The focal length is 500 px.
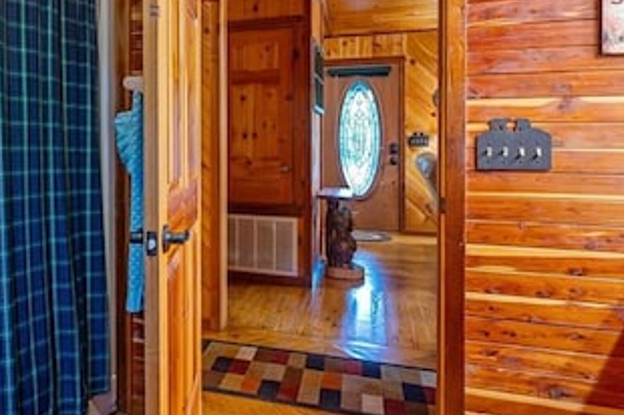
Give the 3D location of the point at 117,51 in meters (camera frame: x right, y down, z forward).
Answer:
(-0.83, -0.66, 1.95)

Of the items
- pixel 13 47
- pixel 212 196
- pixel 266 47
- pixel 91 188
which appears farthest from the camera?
pixel 266 47

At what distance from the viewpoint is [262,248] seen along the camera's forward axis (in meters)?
4.18

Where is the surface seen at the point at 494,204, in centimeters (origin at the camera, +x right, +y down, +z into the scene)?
(58, -3, 196)

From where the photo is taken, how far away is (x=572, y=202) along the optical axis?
6.35 ft

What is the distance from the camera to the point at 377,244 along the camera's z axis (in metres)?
6.25

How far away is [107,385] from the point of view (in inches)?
77.0

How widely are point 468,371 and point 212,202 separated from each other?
1606 millimetres

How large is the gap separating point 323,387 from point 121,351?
3.20ft

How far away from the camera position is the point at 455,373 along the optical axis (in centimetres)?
203

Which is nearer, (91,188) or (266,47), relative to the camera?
(91,188)

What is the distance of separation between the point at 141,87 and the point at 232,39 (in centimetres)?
304

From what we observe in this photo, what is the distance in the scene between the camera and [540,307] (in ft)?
6.51

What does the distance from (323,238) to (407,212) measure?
235 centimetres

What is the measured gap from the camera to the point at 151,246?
1.11 metres

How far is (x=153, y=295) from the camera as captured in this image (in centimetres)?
114

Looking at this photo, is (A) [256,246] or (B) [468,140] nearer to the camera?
(B) [468,140]

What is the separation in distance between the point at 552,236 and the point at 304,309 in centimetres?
201

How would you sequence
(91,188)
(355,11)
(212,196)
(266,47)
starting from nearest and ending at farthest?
(91,188)
(212,196)
(266,47)
(355,11)

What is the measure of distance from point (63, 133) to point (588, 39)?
179cm

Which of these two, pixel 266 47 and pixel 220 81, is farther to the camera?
pixel 266 47

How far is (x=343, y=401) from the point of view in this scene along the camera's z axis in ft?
8.13

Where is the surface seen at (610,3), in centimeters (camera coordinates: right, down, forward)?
(90, -67, 182)
